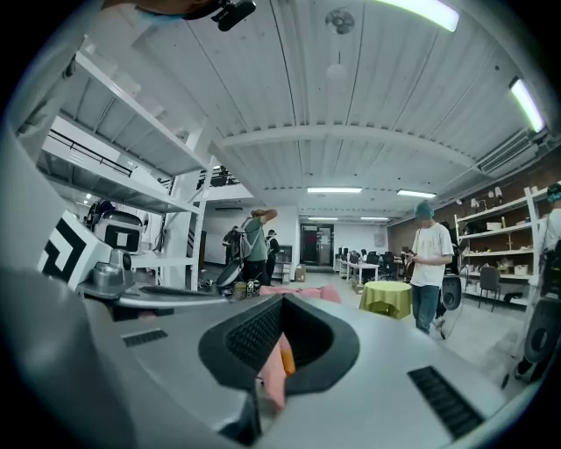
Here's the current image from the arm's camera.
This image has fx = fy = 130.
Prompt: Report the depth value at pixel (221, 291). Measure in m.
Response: It's roughly 1.22 m from the lens.

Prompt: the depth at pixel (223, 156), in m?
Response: Around 2.01 m.

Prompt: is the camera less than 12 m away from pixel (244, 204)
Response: Yes.

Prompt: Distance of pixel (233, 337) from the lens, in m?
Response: Roughly 0.06 m.

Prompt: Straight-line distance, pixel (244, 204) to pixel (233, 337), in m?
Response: ~4.94 m

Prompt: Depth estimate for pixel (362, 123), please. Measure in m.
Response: I'd say 1.42 m.

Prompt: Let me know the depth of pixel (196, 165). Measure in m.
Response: It's roughly 1.01 m from the lens.

